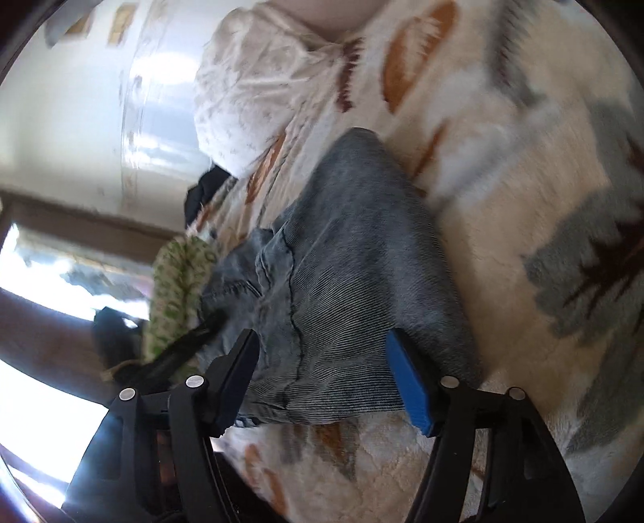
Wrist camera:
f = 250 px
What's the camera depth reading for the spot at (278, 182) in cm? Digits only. 34.8
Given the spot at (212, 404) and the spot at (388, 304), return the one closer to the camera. spot at (212, 404)
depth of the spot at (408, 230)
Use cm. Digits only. 11.2
